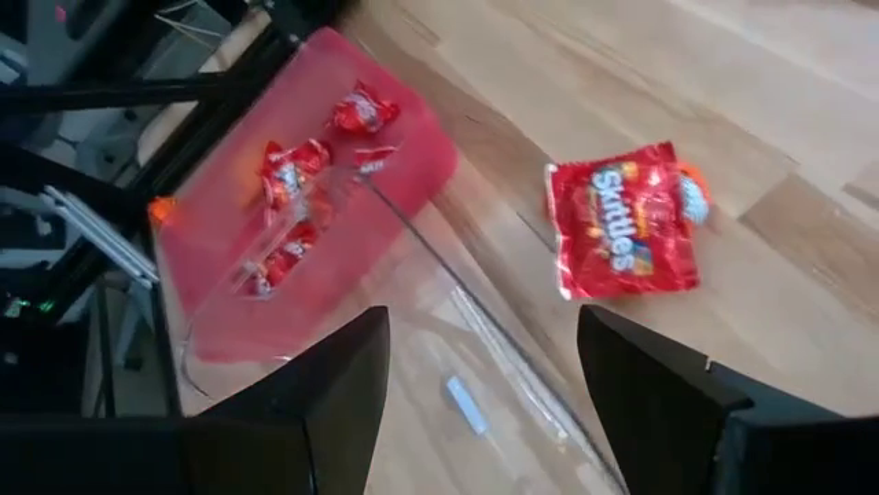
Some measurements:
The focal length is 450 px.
vertical end effector jog to the red foil packet at (364, 112) in wrist frame (inches; positive means down) ... -1.1
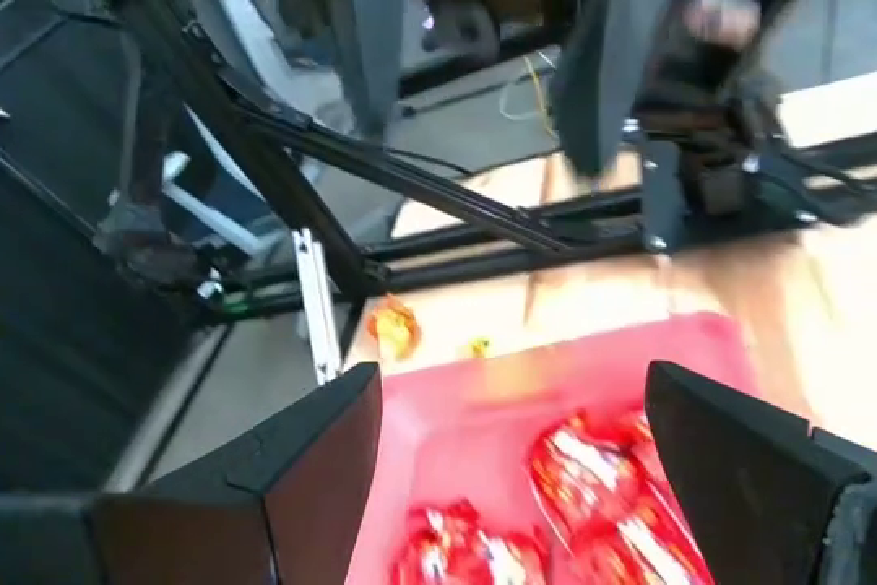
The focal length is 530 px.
vertical end effector jog to the red foil packet at (455, 553) in wrist frame (inches; count down as positive) ... +8.1
